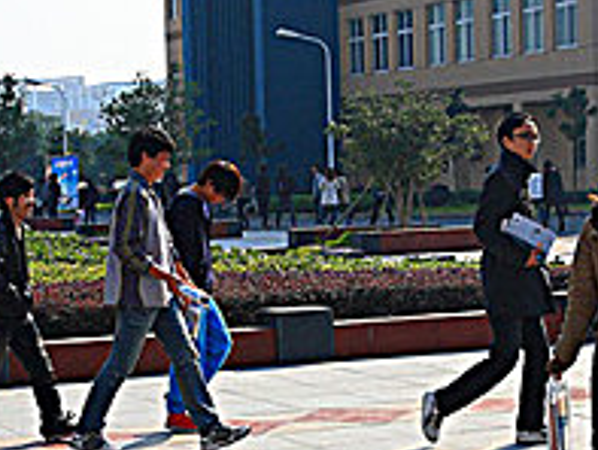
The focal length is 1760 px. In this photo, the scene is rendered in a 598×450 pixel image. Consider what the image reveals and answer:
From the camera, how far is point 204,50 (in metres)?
74.8

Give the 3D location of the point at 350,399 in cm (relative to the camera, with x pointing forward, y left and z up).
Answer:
(1263, -37, -126)

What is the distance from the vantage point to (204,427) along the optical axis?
10.3 metres

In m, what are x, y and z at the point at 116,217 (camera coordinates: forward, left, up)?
(10.15, 1.05, 0.04)

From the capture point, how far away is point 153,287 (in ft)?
33.8

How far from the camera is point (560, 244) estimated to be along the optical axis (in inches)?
1398

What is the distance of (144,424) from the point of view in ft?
38.7

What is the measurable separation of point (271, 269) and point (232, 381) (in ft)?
18.8

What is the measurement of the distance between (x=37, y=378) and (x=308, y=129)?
5919 centimetres

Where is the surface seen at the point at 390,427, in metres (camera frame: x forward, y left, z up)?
(11.18, -0.58, -1.29)

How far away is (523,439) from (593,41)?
147ft

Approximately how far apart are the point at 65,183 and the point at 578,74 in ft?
57.0

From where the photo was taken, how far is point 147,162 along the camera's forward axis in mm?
10153

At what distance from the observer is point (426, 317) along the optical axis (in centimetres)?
1589

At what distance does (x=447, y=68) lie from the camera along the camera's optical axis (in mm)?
61571

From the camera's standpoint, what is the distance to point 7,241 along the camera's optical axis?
10568mm

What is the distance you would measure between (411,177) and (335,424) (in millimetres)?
28033

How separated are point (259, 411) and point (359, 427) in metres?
1.11
